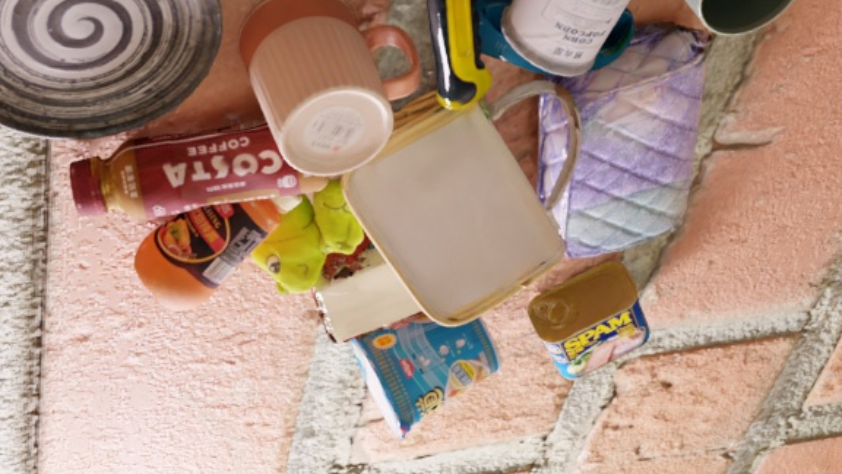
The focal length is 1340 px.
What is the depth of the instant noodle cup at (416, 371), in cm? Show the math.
Opposite edges: (370, 392), (487, 333)
Actual size ≈ 11.7 cm
Size in pixels = √((487 − 370)² + (392 − 333)²) = 131 px
Depth = focal length × actual size ÷ size in pixels = 1340 × 11.7 ÷ 131 = 119.7 cm
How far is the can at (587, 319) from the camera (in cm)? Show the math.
Opposite edges: (539, 336), (636, 287)
Actual size ≈ 10.3 cm
Size in pixels = √((636 − 539)² + (336 − 287)²) = 109 px
Depth = focal length × actual size ÷ size in pixels = 1340 × 10.3 ÷ 109 = 126.6 cm
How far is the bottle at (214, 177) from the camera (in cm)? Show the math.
Opposite edges: (70, 164), (327, 177)
Actual size ≈ 18.2 cm
Size in pixels = √((327 − 70)² + (177 − 164)²) = 257 px
Depth = focal length × actual size ÷ size in pixels = 1340 × 18.2 ÷ 257 = 94.9 cm
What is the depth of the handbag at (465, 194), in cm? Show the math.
Opposite edges: (343, 185), (568, 185)
Actual size ≈ 16.9 cm
Size in pixels = 568 − 343 = 225 px
Depth = focal length × actual size ÷ size in pixels = 1340 × 16.9 ÷ 225 = 100.6 cm
